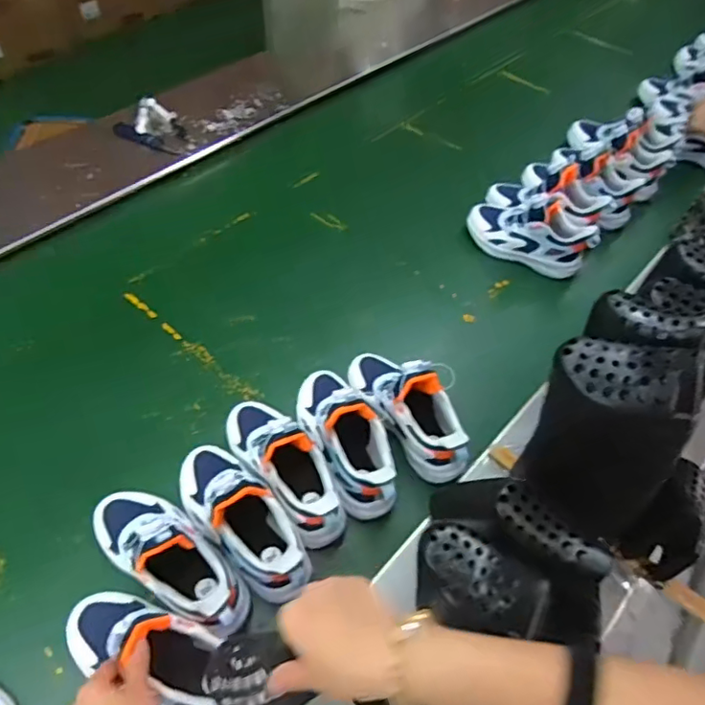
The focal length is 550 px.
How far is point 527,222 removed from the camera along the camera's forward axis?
95.1 cm

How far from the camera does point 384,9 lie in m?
1.723

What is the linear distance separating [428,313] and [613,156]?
49.1cm

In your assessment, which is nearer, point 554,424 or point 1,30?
point 554,424

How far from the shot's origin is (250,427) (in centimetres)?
73.0

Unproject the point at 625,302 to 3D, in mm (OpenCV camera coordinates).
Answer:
(275, -51, 551)

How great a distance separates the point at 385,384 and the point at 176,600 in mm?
369

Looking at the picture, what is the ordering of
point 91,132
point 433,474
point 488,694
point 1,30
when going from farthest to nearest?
point 1,30, point 91,132, point 433,474, point 488,694

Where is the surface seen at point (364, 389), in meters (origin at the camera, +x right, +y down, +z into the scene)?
(0.017, 0.053, 0.782)

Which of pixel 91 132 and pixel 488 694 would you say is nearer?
pixel 488 694

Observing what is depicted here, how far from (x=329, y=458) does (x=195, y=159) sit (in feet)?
2.353

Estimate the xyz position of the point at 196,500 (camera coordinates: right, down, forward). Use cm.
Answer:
(-19.3, 18.3, 67.8)

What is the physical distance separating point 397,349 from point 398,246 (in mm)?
248

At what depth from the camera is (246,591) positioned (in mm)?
633

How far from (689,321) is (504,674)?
35.5 cm

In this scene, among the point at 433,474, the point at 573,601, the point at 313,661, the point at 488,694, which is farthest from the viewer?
the point at 433,474

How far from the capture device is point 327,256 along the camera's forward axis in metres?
1.162

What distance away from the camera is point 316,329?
3.481 ft

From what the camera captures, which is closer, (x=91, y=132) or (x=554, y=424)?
(x=554, y=424)

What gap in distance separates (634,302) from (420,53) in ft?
3.748

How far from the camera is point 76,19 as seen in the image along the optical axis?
234.3 centimetres

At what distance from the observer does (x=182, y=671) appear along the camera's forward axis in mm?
619

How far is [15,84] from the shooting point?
7.610ft
